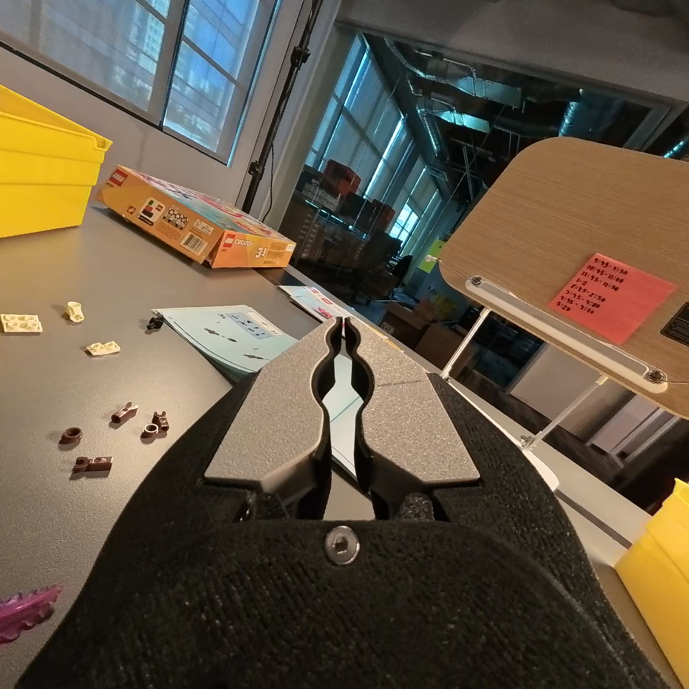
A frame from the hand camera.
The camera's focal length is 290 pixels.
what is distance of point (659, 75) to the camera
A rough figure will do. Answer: The depth is 183cm.
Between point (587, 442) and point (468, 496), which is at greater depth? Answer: point (587, 442)
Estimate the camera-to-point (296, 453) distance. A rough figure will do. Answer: Roughly 7cm from the viewpoint.
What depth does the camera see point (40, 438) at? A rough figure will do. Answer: 14cm, roughly.
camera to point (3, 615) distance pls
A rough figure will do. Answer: 9cm from the camera.
